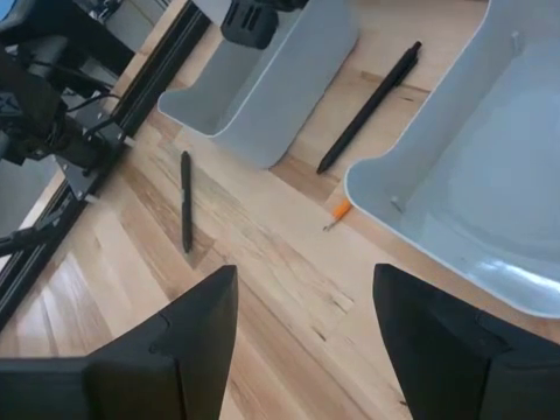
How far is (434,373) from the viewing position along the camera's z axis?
7.4 cm

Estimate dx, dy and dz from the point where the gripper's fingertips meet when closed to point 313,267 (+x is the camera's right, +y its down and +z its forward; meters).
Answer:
(0.020, 0.029, 0.209)

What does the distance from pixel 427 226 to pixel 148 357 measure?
9.95 inches

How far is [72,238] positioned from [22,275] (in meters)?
0.11

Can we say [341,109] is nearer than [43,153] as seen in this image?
Yes

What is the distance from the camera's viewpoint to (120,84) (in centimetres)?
68.3

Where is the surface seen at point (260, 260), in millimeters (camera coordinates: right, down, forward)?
(-18, 47, 353)

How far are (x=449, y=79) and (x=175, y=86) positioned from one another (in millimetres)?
428

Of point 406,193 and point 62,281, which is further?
point 62,281

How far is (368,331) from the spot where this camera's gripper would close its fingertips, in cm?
18.6

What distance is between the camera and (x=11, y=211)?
306.1 centimetres

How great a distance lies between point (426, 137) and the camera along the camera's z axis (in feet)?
0.86

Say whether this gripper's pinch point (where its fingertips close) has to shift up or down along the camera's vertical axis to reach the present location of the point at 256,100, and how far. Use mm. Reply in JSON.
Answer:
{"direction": "up", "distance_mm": 113}

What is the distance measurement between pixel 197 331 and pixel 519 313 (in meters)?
0.23

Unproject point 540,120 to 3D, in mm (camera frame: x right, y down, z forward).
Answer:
(175, -60, 258)

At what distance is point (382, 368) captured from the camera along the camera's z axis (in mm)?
259

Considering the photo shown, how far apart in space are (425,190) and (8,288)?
66.0cm

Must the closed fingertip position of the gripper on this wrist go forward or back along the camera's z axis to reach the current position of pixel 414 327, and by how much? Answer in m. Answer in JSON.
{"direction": "back", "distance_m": 0.028}

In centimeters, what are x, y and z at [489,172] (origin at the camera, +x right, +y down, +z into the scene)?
(14.5, -2.6, 26.5)

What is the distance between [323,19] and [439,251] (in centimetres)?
22.3

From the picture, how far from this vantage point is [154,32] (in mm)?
665

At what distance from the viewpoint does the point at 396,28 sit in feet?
1.19

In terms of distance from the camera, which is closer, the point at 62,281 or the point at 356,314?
the point at 356,314

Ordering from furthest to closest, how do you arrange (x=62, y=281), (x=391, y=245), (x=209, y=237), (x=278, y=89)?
1. (x=62, y=281)
2. (x=209, y=237)
3. (x=278, y=89)
4. (x=391, y=245)

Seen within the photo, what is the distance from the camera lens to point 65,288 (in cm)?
53.4

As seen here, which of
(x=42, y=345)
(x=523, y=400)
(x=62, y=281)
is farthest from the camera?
(x=62, y=281)

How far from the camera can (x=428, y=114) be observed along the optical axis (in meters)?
0.26
